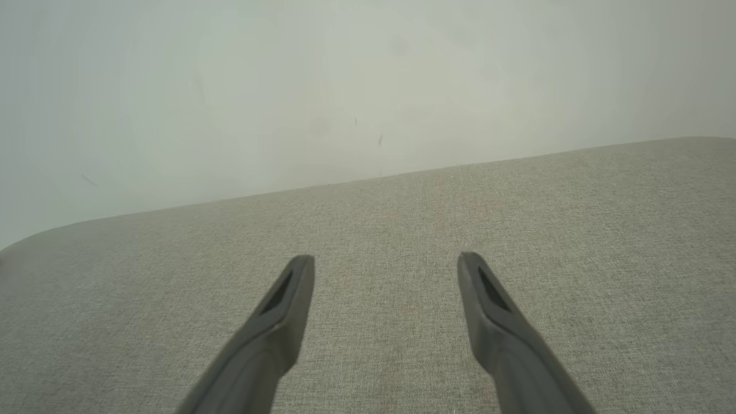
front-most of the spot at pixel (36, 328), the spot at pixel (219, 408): the spot at pixel (219, 408)
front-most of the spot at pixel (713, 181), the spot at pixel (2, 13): the spot at pixel (713, 181)
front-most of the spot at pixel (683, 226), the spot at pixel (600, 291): the spot at pixel (600, 291)
